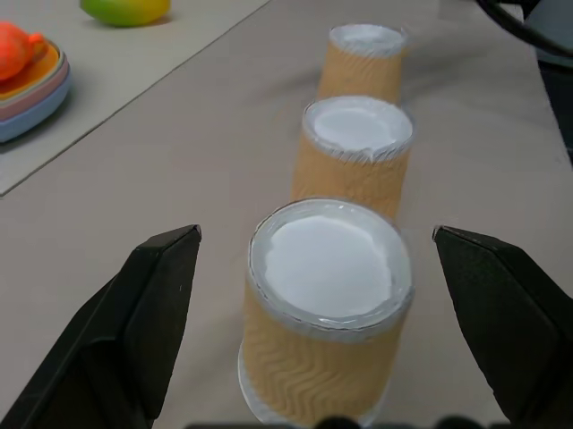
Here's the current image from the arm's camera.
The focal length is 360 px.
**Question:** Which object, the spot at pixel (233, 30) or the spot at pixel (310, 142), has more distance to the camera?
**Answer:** spot at pixel (233, 30)

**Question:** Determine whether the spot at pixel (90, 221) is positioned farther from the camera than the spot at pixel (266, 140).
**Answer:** no

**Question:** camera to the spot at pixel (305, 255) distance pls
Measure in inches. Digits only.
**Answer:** 4.5

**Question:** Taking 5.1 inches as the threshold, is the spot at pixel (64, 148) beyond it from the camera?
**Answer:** yes

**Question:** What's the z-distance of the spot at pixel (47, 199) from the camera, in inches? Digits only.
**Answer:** 9.6

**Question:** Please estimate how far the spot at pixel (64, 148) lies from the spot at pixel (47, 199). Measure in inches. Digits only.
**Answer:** 2.4

